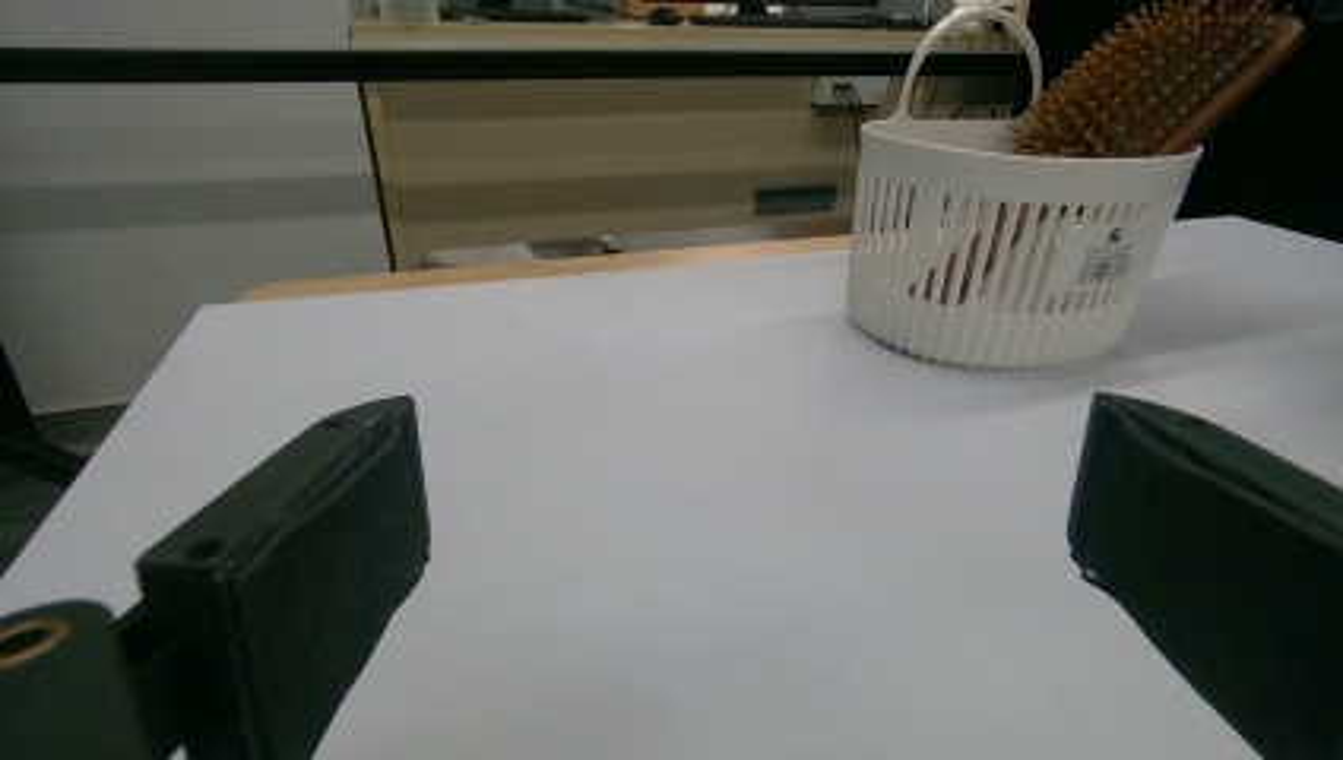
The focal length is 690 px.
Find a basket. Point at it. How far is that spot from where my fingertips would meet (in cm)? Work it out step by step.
Where the fingertips would meet: pixel (731, 425), depth ≈ 11.4 cm
Basket: pixel (1005, 239), depth ≈ 29.7 cm
Forward = object depth − fingertip depth = 29.7 − 11.4 = 18.3 cm
Right of the fingertips ≈ 13.5 cm
Down from the fingertips ≈ -6.9 cm
Distance = √(forward² + right² + down²) = √(18.3² + 13.5² + (-6.9)²) = 23.8 cm
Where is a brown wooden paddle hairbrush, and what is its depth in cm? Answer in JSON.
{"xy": [1192, 55], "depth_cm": 33.4}
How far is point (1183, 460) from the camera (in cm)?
7.6
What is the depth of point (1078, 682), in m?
0.178
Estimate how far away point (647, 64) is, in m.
1.080
